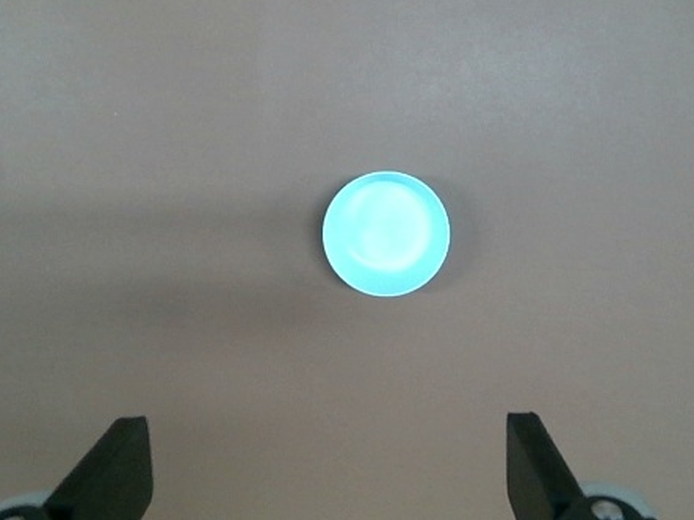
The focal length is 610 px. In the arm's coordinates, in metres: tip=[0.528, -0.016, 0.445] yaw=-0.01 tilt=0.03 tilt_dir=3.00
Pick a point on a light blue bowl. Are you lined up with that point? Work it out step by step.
Light blue bowl: at (384, 221)
Where the gripper would land: (367, 214)
Offset right in the picture ≈ 0.017 m
Offset up in the picture ≈ -0.008 m
Picture right, in the arm's axes = (cos(yaw), sin(yaw)) = (cos(-0.01), sin(-0.01)) = (1.000, -0.010)
Picture up, in the arm's axes = (-sin(yaw), cos(yaw)) = (0.010, 1.000)
Move = offset right × picture right + offset up × picture up = 0.017 × (1.000, -0.010) + (-0.008) × (0.010, 1.000) = (0.017, -0.008) m
Target = tip + move = (0.528, -0.016) + (0.017, -0.008) = (0.545, -0.024) m
Length of the move = √(0.017² + (-0.008)²) = 0.019 m
Lined up (within 0.02 m)? 0.019 < 0.02, so yes
